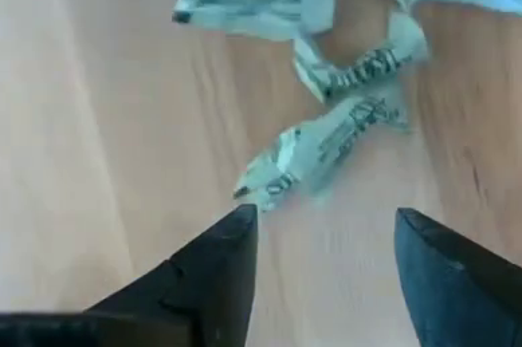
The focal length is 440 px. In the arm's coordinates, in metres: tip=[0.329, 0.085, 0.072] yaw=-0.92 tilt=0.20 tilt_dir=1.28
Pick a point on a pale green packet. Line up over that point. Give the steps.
Pale green packet: at (309, 152)
Going straight down, the gripper lands at: (339, 169)
Error right in the picture ≈ -0.011 m
Error up in the picture ≈ 0.010 m
Picture right, in the arm's axes = (cos(yaw), sin(yaw)) = (cos(-0.92), sin(-0.92)) = (0.606, -0.796)
Picture up, in the arm's axes = (-sin(yaw), cos(yaw)) = (0.796, 0.606)
Move = error right × picture right + error up × picture up = -0.011 × (0.606, -0.796) + 0.010 × (0.796, 0.606) = (0.001, 0.015) m
Goal = tip + move = (0.329, 0.085) + (0.001, 0.015) = (0.330, 0.100) m
Length of the move = √(0.001² + 0.015²) = 0.015 m
Already lined up (within 0.02 m)? 0.015 < 0.02, so yes
